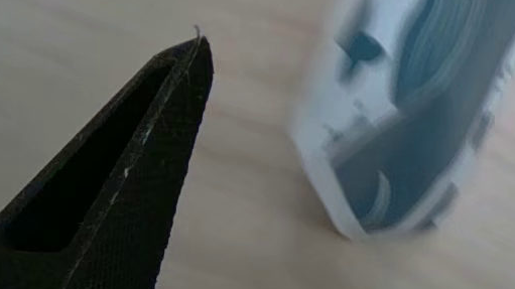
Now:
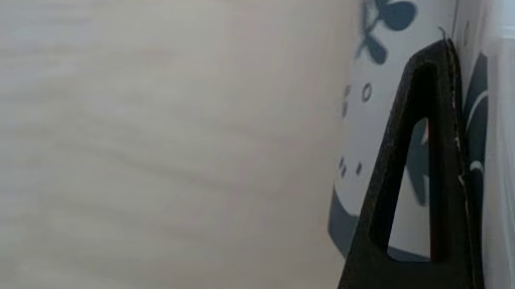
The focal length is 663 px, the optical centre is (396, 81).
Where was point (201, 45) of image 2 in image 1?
out of view
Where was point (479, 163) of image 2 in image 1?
on the gripper
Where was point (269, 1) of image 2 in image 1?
out of view
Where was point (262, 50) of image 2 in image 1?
out of view
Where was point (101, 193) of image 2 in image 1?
out of view
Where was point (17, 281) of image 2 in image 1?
out of view
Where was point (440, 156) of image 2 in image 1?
on the gripper
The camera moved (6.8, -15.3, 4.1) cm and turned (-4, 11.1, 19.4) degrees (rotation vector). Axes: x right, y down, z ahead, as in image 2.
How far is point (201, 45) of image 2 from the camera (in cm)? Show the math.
In image 1: out of view, so can't triangulate
Depth by eye ≈ 22.5 cm
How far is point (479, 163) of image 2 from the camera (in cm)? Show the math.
In image 1: it moves with the camera, so can't triangulate
Depth by eye ≈ 8.6 cm
